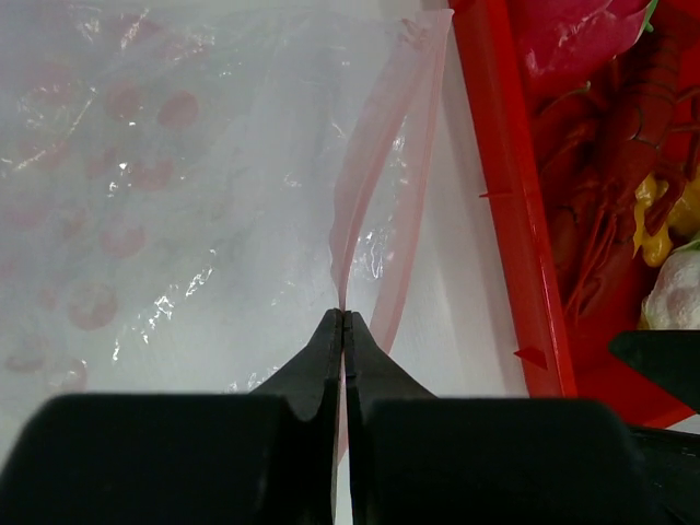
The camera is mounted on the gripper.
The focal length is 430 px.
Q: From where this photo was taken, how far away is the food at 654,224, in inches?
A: 14.6 inches
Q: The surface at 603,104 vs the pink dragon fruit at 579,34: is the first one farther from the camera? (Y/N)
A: Y
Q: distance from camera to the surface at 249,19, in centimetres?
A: 30.6 centimetres
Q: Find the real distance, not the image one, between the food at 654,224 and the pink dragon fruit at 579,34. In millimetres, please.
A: 188 millimetres
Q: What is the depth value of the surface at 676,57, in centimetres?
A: 34.0 centimetres
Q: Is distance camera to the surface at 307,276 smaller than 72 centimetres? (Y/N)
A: Y
